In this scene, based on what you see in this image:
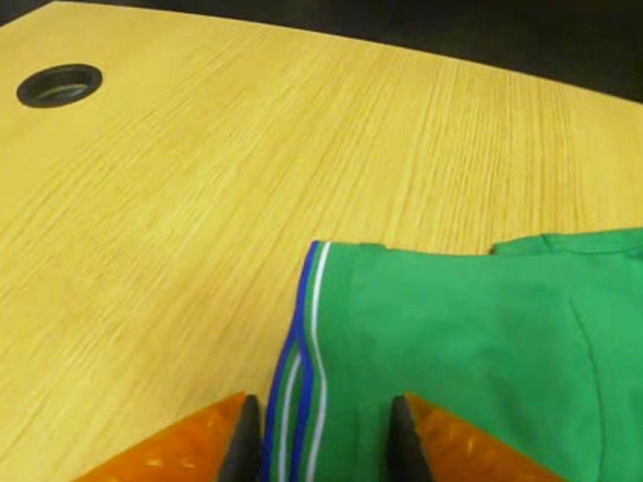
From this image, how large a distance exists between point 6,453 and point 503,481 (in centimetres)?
14.1

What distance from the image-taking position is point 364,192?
20.4 centimetres

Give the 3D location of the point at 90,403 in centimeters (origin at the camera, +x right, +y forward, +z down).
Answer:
(-7.2, 13.5, 6.0)

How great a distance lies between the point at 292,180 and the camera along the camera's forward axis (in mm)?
205

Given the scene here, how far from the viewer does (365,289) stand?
15.8 cm

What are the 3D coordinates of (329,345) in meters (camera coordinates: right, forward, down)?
(0.002, 0.143, 0.036)

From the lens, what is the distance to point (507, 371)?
0.14 meters

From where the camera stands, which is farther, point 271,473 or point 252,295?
point 252,295

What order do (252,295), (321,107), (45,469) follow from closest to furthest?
(45,469)
(252,295)
(321,107)

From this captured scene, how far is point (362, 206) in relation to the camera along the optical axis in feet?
0.65

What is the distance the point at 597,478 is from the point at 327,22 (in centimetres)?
40.3

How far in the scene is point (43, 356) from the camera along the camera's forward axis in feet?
0.47

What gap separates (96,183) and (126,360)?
0.314 feet

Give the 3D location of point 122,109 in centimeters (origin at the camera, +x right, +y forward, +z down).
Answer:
(-11.0, 24.3, -7.9)

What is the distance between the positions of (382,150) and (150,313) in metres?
0.13

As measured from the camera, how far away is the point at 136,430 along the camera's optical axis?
0.13 meters

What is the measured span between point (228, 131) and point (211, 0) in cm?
26.0

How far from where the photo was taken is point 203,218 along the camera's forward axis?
7.40 inches

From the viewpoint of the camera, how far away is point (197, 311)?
16.1 cm

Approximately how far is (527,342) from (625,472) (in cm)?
5.9

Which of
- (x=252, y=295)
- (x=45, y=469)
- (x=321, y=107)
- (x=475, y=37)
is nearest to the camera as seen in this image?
(x=45, y=469)

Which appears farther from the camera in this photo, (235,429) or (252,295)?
(252,295)

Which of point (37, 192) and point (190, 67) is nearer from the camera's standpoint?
point (37, 192)
